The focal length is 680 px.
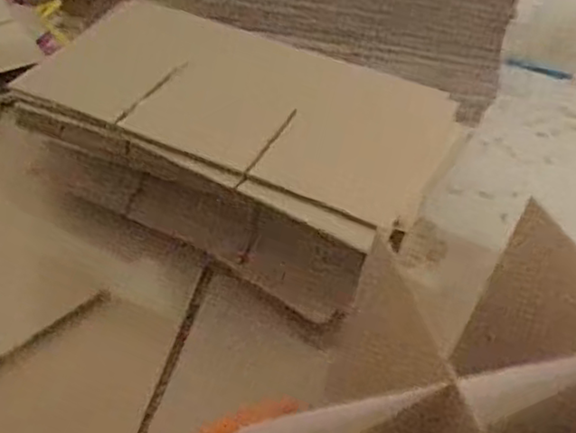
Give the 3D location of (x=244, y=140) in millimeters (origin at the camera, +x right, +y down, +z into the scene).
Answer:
(-39, -64, 583)

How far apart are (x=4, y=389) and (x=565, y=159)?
2.108 ft

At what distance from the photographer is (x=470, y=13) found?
0.74 metres

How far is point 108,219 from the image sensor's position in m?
0.61

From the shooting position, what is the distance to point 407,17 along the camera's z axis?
75.7 cm

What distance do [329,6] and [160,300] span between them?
0.37m

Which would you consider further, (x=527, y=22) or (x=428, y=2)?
(x=527, y=22)

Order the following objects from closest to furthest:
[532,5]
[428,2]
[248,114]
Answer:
1. [248,114]
2. [428,2]
3. [532,5]

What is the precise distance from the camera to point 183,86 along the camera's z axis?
569mm

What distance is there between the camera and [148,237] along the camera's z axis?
611 mm

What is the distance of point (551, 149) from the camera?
81.8 cm

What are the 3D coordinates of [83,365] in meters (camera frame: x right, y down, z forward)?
(-0.167, 0.121, 0.533)

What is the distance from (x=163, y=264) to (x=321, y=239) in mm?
170

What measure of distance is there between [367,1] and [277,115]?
231 millimetres

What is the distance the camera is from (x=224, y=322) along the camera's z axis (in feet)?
1.94

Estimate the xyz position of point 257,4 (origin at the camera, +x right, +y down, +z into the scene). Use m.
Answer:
(-0.036, -0.230, 0.751)

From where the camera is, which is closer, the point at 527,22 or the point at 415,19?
the point at 415,19

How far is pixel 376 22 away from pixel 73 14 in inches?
15.47

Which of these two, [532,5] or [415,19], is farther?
[532,5]

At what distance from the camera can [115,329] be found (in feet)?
1.80

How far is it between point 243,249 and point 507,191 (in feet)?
1.06

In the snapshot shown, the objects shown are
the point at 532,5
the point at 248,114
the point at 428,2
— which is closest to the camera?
the point at 248,114

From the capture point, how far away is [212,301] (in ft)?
1.94
